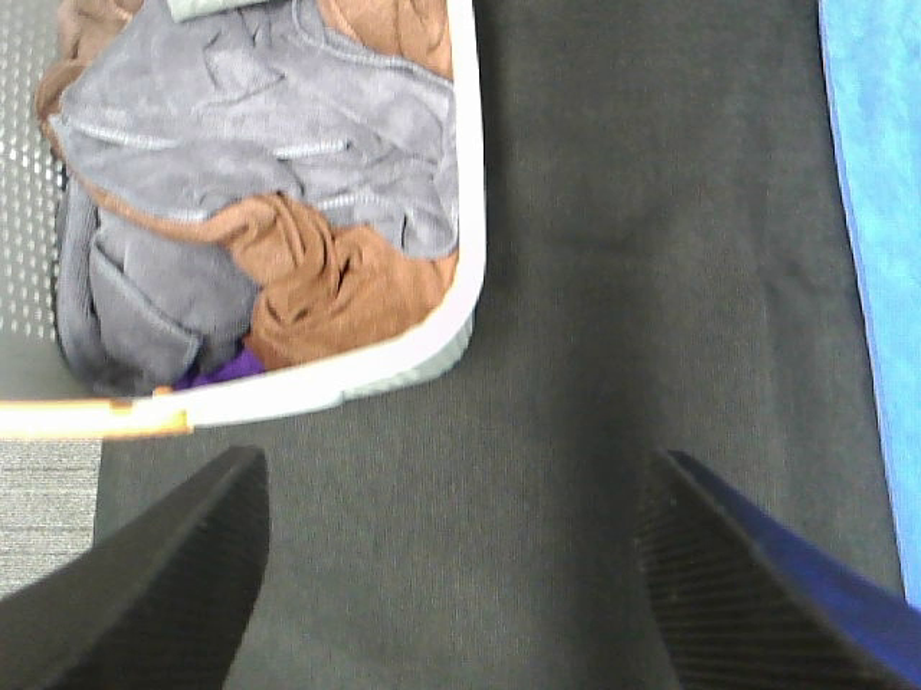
the grey cloth located at (151, 305) width across: 10.9cm.
estimated depth of the grey fabric located at (669, 305): 45.1cm.
